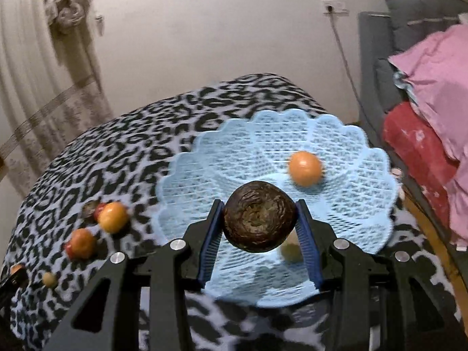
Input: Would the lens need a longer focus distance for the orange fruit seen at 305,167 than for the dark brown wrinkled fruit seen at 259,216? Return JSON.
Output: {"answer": "yes"}
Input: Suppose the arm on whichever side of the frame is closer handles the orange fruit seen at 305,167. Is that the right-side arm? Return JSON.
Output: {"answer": "yes"}
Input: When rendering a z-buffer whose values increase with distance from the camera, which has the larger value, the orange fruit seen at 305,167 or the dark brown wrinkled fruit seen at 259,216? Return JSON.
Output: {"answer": "the orange fruit"}
